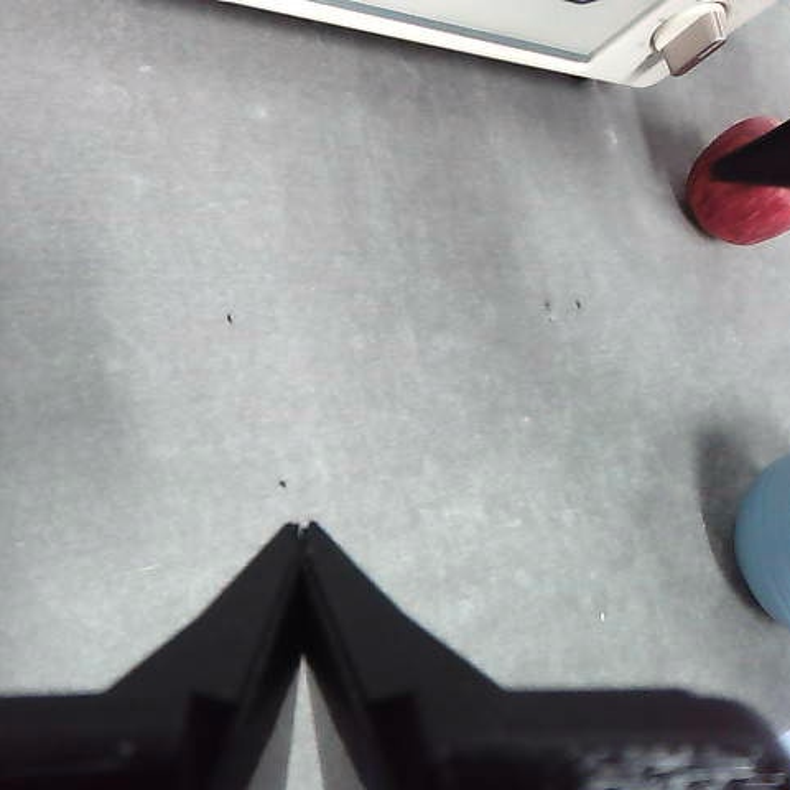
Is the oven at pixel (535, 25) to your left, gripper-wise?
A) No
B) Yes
A
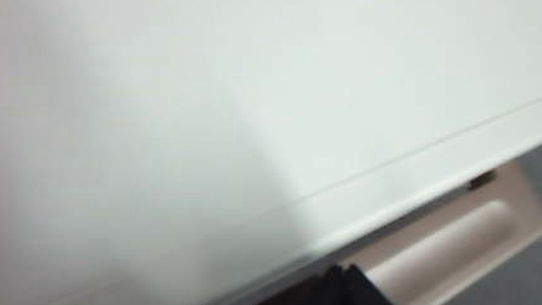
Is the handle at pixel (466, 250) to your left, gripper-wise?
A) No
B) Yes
A
